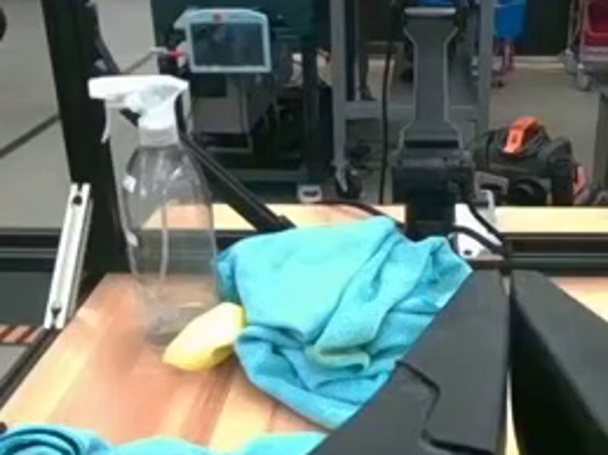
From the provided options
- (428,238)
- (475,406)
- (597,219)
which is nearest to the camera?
(475,406)

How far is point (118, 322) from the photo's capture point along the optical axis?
79.8cm

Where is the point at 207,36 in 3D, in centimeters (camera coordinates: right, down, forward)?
(-32.1, -66.4, 268.7)

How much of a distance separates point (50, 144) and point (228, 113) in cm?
102.5

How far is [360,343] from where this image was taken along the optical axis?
2.110 feet

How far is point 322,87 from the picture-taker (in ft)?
9.747

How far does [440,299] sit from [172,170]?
0.263m

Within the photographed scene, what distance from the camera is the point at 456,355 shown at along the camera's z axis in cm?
7.7

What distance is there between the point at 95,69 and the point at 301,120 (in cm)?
228.0

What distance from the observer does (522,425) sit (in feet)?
0.304

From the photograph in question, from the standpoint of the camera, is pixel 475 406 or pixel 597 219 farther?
pixel 597 219

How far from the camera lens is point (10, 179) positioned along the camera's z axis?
3.224m

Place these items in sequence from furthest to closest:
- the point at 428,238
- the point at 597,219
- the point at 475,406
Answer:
1. the point at 597,219
2. the point at 428,238
3. the point at 475,406

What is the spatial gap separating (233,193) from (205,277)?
11.5 cm

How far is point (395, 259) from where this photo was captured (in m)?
0.732

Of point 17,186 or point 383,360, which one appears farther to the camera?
point 17,186

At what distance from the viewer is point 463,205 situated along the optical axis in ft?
2.818

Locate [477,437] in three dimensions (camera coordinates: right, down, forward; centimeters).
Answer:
(1.4, 1.7, 6.2)

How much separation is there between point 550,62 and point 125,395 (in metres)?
3.975

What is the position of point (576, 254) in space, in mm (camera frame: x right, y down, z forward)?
(309, 32, 830)

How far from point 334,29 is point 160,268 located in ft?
7.153

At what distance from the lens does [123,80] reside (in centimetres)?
67.8

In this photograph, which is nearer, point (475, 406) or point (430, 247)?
point (475, 406)
